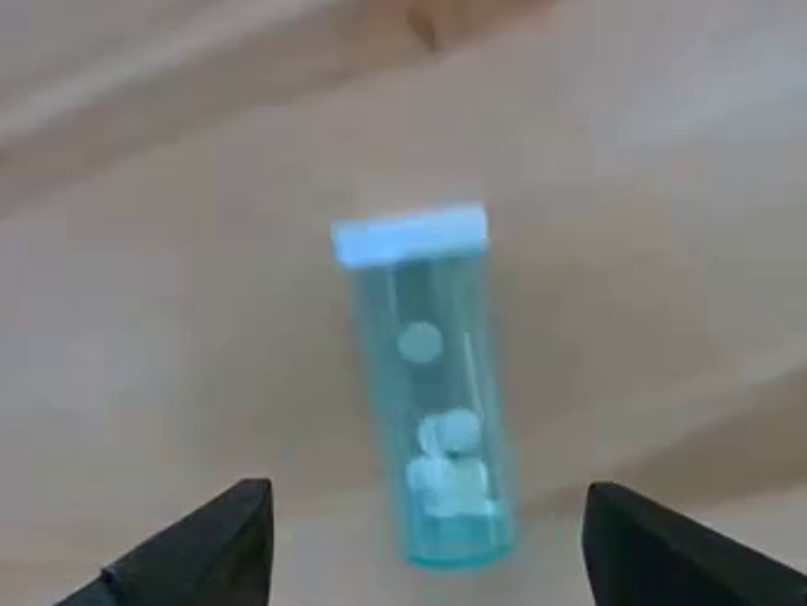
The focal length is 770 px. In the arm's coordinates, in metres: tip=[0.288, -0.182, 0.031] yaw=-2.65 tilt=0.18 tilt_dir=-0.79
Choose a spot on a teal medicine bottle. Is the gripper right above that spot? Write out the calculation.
Teal medicine bottle: pixel (432, 404)
Where the gripper would land: (436, 451)
Error right in the image ≈ -0.001 m
Error up in the image ≈ 0.009 m
Image right, in the arm's axes = (cos(yaw), sin(yaw)) = (cos(-2.65), sin(-2.65)) = (-0.882, -0.472)
Image up, in the arm's axes = (-sin(yaw), cos(yaw)) = (0.472, -0.882)
Move = error right × image right + error up × image up = -0.001 × (-0.882, -0.472) + 0.009 × (0.472, -0.882) = (0.005, -0.007) m
New position = tip + move = (0.288, -0.182) + (0.005, -0.007) = (0.293, -0.189) m
Length of the move = √(0.005² + (-0.007)²) = 0.009 m
Lined up (within 0.02 m)? 0.009 < 0.02, so yes
